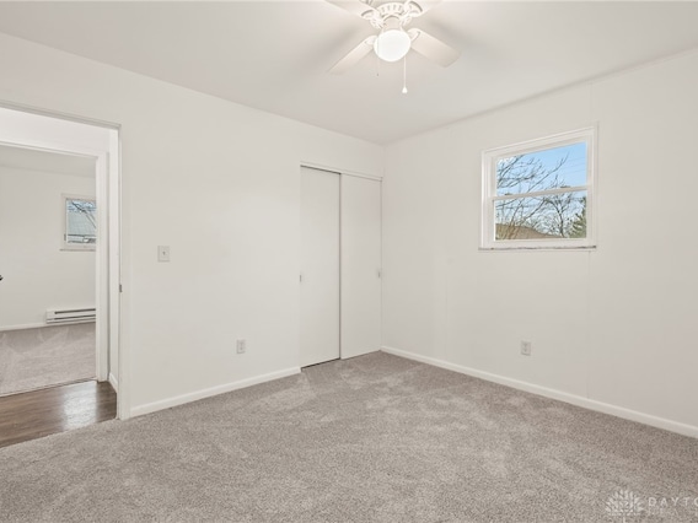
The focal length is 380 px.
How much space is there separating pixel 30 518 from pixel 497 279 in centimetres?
336

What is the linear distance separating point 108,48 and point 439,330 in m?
3.49

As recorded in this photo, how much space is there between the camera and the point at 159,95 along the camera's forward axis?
2785 mm

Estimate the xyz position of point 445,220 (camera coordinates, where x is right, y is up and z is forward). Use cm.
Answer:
(96, 41, 379)

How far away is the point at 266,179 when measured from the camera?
3400mm

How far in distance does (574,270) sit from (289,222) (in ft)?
7.94

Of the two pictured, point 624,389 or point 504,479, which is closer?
point 504,479

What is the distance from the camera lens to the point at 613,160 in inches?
107

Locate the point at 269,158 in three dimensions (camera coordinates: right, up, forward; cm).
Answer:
(-71, 92, 343)

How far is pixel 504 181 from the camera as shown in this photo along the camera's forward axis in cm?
345

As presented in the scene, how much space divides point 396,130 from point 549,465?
3.12 m

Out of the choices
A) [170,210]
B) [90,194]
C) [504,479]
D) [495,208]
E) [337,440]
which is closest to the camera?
[504,479]

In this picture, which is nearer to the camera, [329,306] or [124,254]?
[124,254]

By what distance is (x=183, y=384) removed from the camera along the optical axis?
9.65ft

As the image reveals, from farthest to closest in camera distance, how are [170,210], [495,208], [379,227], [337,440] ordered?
[379,227] > [495,208] > [170,210] > [337,440]

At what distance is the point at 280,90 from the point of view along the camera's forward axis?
9.66ft

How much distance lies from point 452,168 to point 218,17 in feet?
7.97

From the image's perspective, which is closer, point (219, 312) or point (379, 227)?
point (219, 312)

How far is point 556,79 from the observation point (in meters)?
2.74

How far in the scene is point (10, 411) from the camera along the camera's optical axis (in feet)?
9.15

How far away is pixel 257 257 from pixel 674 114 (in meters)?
3.18

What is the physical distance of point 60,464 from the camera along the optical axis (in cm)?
209

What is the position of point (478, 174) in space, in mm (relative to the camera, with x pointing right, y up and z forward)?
(1200, 802, 3522)
